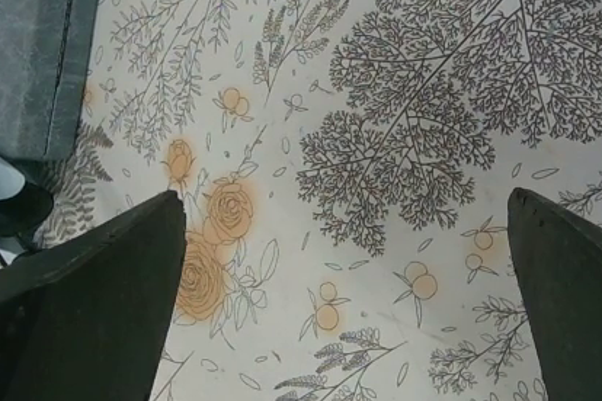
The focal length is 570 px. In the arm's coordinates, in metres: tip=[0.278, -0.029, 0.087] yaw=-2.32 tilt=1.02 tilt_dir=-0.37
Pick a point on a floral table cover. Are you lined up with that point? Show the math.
Floral table cover: pixel (400, 0)
Spot straight below the gripper: (450, 193)
Gap right in the image ~ -0.018 m
Gap up in the image ~ 0.075 m
Image right, in the arm's axes = (cos(yaw), sin(yaw)) = (cos(-2.32), sin(-2.32)) = (-0.681, -0.732)
Image up, in the arm's axes = (-sin(yaw), cos(yaw)) = (0.732, -0.681)
Move = gap right * image right + gap up * image up = -0.018 * (-0.681, -0.732) + 0.075 * (0.732, -0.681) = (0.067, -0.038) m
Goal = tip + move = (0.278, -0.029) + (0.067, -0.038) = (0.345, -0.067) m
Length of the move = sqrt(0.067**2 + (-0.038)**2) = 0.077 m
Lined up (within 0.02 m)? 0.077 >= 0.02, so no
